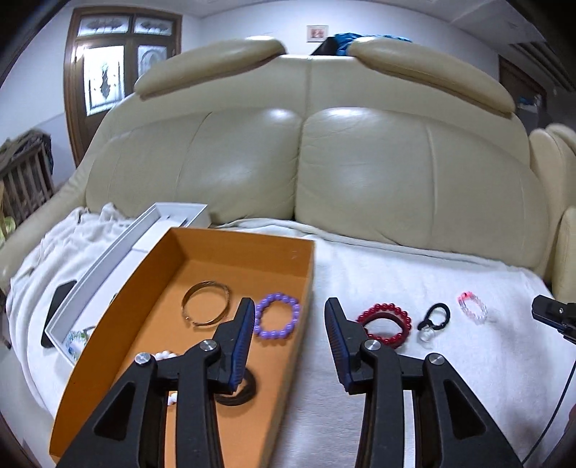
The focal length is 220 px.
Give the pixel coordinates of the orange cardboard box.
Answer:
[107,356]

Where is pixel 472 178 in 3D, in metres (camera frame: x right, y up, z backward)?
(0.340, 0.126, -0.287)

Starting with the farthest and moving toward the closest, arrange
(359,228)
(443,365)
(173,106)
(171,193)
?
(173,106) > (171,193) > (359,228) > (443,365)

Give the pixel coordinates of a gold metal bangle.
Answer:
[206,304]

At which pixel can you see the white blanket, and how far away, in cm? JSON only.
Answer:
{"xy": [413, 273], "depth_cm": 29.2}

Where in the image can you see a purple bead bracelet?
(277, 319)

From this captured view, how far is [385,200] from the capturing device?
336mm

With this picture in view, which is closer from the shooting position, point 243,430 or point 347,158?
point 243,430

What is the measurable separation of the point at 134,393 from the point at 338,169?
393 millimetres

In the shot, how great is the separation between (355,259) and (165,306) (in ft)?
0.900

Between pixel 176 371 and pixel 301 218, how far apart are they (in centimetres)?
36.4

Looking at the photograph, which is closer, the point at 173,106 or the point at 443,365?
the point at 443,365

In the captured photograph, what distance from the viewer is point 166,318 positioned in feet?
0.756

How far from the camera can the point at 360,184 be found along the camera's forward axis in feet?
1.150

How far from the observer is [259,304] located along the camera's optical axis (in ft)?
0.776

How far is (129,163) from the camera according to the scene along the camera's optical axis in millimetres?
449

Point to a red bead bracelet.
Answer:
(384,325)

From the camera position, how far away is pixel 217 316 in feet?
0.738

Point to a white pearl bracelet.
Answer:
(164, 356)

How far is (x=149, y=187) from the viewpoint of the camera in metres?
0.425

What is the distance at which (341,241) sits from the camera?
0.363m

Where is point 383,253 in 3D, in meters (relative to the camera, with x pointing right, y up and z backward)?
(0.154, -0.010, -0.335)
